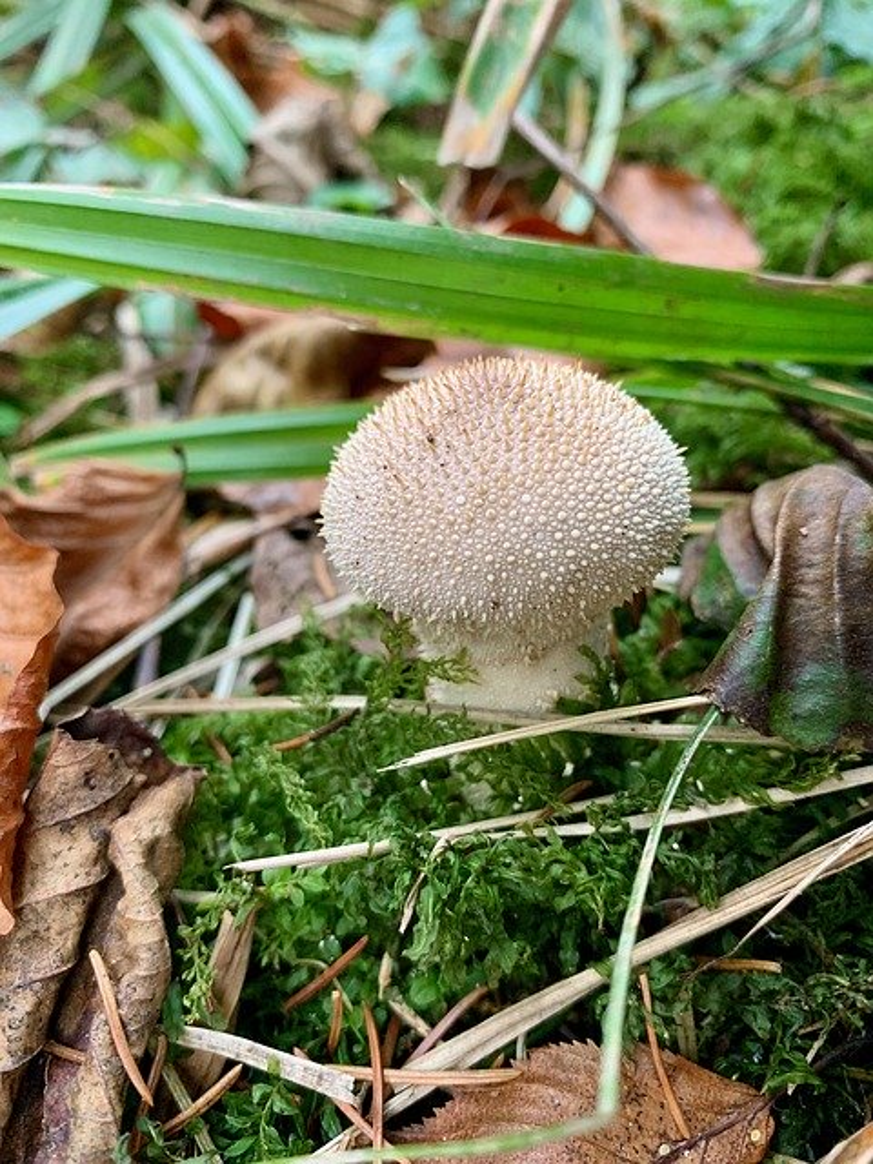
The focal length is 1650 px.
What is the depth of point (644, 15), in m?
0.349
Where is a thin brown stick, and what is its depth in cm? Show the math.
Location: (433, 1077)
Edge pixels: (333, 1068), (517, 1077)
Span in the image = sqrt((517 - 333)^2 + (1077 - 1068)^2) = 184 px
True span: about 1.8 cm
Depth = focal length * true span / span in the image = 1650 * 1.8 / 184 = 16.1 cm
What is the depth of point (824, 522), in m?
0.175
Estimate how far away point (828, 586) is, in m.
0.171
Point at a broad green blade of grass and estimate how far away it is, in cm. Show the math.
Location: (217, 446)
Edge pixels: (13, 461), (344, 435)
Span in the image = sqrt((344 - 13)^2 + (461 - 435)^2) = 332 px
True span: about 4.8 cm
Depth = focal length * true span / span in the image = 1650 * 4.8 / 332 = 23.9 cm
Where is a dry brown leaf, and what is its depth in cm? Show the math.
Location: (632, 1126)
Edge pixels: (395, 1133), (770, 1119)
Span in the image = sqrt((770 - 395)^2 + (1133 - 1119)^2) = 375 px
True span: about 3.7 cm
Depth = focal length * true span / span in the image = 1650 * 3.7 / 375 = 16.3 cm
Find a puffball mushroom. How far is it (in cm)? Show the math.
Location: (508, 519)
Edge pixels: (333, 562), (686, 471)
Span in the image = sqrt((686 - 333)^2 + (562 - 471)^2) = 365 px
True span: about 3.7 cm
Depth = focal length * true span / span in the image = 1650 * 3.7 / 365 = 16.7 cm
